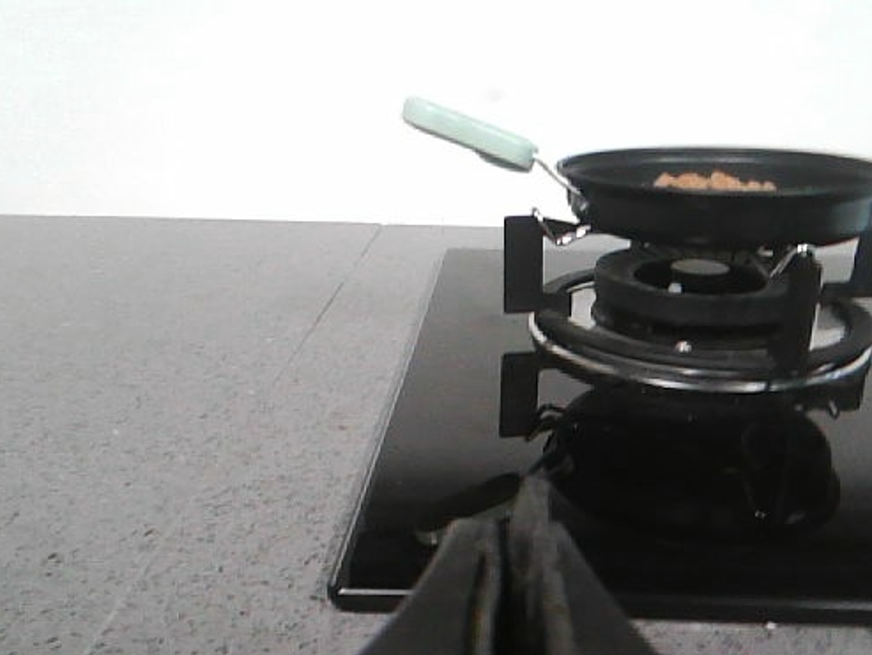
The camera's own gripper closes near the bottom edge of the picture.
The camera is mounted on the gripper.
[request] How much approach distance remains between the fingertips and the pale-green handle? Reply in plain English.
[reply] The remaining forward travel before the fingers are even with the pale-green handle is 30.9 cm.
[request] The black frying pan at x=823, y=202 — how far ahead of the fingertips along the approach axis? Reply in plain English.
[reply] Ignoring sideways offset, the black frying pan at x=823, y=202 is ahead of the fingertips along the tool axis by 26.4 cm.
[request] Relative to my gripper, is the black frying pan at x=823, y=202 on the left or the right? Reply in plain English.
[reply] To grasp the black frying pan at x=823, y=202, the jaws have to slide right.
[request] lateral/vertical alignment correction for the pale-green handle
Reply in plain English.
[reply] To aim the arm at the pale-green handle, jog it 0.0 cm left and 3.5 cm up.
